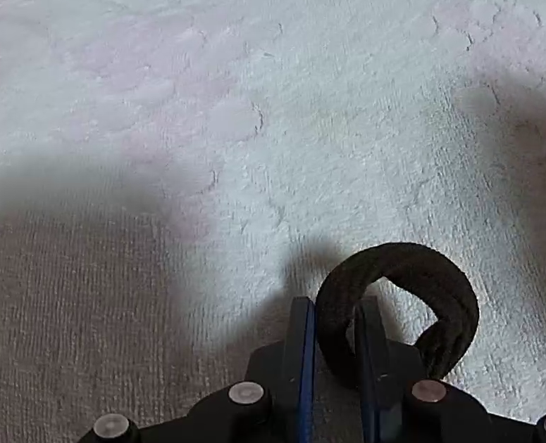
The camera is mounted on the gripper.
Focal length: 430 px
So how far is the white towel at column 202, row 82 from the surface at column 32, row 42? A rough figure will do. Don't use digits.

twelve centimetres

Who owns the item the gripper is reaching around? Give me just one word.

Unknown

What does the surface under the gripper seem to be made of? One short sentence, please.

It seems to be made of soft, textured fabric.

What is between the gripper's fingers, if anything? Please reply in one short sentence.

One side of a dark, curled loop is between the fingers.

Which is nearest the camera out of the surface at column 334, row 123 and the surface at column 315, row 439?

the surface at column 315, row 439

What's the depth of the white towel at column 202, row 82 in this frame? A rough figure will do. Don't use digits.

seventeen centimetres

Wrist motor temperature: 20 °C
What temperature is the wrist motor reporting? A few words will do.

20 °C

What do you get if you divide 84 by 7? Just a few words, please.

It's twelve

